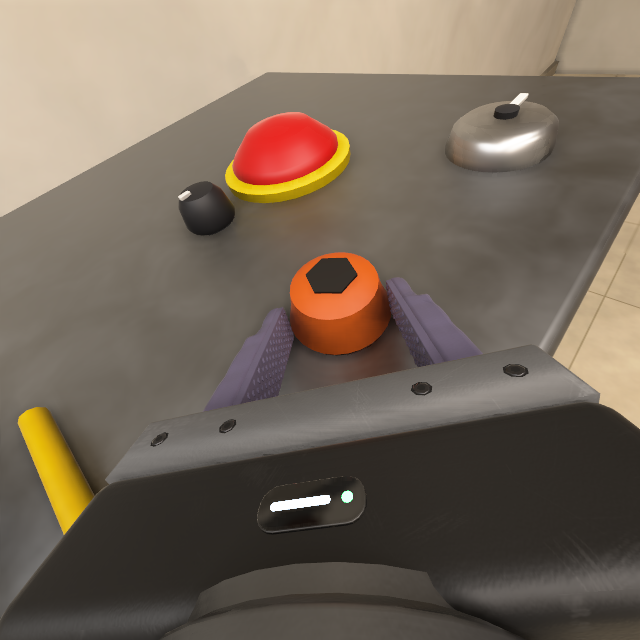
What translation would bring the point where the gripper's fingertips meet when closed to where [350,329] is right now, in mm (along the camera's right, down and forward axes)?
(6, 12, -21)

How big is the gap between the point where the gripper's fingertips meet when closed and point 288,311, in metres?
0.043

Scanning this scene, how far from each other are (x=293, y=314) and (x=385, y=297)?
61 mm

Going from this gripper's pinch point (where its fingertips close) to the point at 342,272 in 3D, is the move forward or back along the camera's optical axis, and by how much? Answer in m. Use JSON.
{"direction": "back", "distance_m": 0.019}

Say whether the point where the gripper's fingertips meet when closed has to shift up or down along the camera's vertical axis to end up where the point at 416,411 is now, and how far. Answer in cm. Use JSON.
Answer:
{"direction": "down", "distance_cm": 2.6}

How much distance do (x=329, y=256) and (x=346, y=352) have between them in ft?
0.206

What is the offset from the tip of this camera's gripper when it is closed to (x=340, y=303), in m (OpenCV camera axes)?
(0.000, -0.003, -0.027)

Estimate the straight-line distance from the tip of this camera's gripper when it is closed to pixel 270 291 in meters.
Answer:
0.068

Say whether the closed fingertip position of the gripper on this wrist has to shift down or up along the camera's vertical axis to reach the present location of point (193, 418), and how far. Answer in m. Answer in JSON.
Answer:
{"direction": "down", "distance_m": 0.035}

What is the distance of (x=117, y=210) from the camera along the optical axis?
1.210 feet

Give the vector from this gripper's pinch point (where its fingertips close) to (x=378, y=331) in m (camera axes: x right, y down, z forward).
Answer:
(0.025, 0.014, -0.011)

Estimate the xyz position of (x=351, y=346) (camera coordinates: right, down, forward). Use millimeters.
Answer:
(19, 16, 172)

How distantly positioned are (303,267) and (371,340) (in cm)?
6.5

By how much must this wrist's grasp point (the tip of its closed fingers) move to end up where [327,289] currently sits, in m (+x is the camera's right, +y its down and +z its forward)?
(-0.007, -0.011, -0.024)

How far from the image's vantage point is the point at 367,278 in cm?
16.6

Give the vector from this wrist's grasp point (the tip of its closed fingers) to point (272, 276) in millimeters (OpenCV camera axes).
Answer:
(-52, -30, 51)

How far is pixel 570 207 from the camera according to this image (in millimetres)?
214

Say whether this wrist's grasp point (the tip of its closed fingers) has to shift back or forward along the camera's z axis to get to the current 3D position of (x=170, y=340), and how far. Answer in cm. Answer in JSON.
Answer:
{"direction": "forward", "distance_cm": 3.1}

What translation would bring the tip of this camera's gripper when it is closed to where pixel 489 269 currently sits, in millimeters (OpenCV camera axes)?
(108, -29, 11)

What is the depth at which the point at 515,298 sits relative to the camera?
0.179 meters
